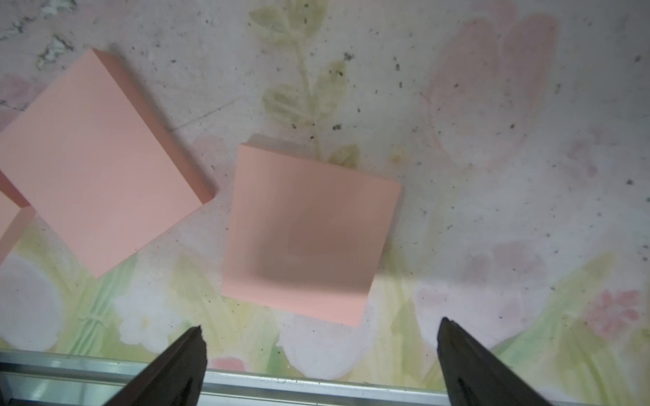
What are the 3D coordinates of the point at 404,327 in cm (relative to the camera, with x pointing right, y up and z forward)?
(4.6, -6.8, 14.7)

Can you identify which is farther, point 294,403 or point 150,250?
point 294,403

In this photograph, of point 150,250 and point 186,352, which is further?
point 150,250

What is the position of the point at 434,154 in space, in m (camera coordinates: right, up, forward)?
(0.053, 0.022, 0.120)

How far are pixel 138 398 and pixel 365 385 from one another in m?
0.14

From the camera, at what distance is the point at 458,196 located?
125 mm

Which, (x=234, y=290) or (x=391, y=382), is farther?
(x=391, y=382)

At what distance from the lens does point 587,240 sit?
0.425 feet

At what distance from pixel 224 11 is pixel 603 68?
0.17m

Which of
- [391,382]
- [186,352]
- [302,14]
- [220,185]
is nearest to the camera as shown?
[186,352]

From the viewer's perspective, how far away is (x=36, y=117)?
0.11 m

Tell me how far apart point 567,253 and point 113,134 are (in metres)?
0.23

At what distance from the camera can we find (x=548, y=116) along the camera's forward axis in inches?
4.49

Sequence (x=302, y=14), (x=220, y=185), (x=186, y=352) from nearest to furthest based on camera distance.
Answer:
(x=186, y=352), (x=302, y=14), (x=220, y=185)

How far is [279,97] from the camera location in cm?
11.4

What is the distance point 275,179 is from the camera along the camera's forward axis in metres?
0.12

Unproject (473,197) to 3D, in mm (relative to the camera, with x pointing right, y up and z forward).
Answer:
(74, 3, 125)

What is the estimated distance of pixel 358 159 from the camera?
0.399ft

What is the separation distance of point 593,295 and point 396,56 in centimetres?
16.0

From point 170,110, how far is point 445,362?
0.16 metres

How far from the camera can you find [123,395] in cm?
6.3

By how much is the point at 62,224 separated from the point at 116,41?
0.295ft

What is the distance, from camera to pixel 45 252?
0.14 metres
